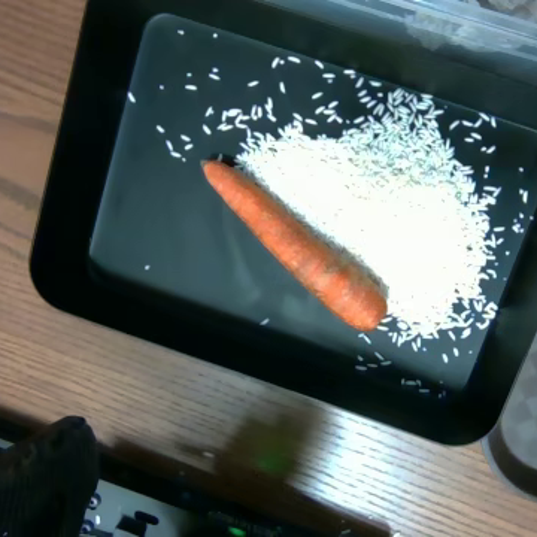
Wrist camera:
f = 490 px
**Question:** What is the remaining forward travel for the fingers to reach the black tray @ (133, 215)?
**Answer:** 8.3 inches

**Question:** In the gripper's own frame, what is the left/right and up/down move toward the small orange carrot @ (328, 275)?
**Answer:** 0.2 inches to the right, 1.9 inches down

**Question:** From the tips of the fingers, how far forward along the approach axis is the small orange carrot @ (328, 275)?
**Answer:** 6.6 inches

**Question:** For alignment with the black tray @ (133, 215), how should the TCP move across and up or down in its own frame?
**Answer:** 4.5 inches to the left, 1.1 inches down

